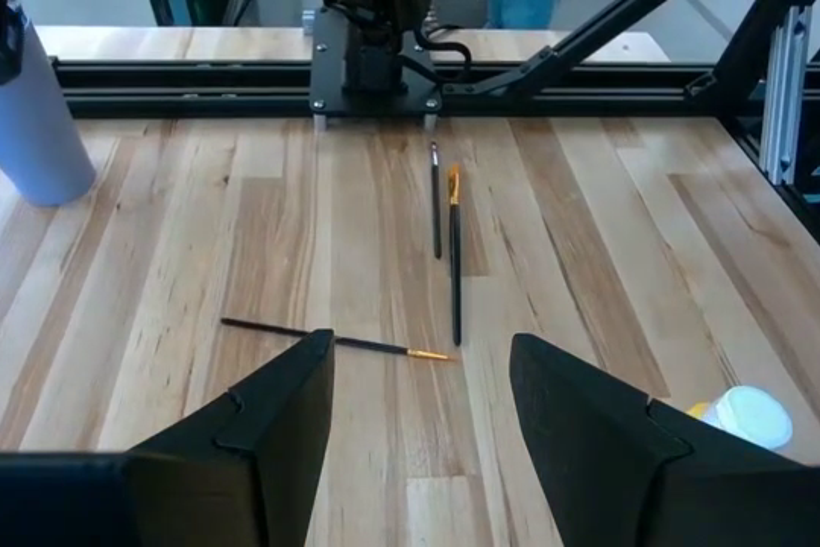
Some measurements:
If the image were rotated 90 degrees clockwise, would the yellow white-capped bottle @ column 744, row 414 be below or above the lilac cup @ column 9, row 113? Format: JSON
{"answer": "below"}
If the arm must stay on the far side of the yellow white-capped bottle @ column 744, row 414 from the lilac cup @ column 9, row 113, which side of the yellow white-capped bottle @ column 744, row 414 should it be on, left or right? Format: JSON
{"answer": "right"}
Subtracting the camera distance of the lilac cup @ column 9, row 113 from that of the yellow white-capped bottle @ column 744, row 414, is the result negative or positive? Format: JSON
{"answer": "negative"}
